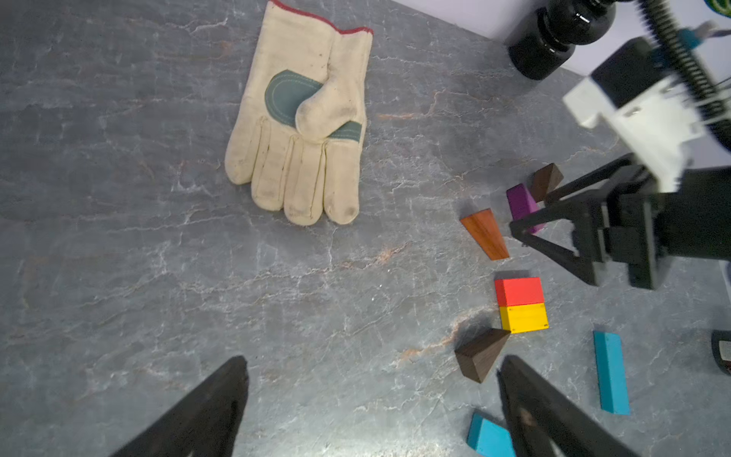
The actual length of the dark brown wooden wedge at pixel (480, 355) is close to 6 cm.
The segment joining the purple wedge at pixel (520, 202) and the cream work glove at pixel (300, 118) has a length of 29 cm.
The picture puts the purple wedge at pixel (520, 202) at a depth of 34 cm.
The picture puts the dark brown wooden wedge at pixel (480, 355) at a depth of 26 cm.
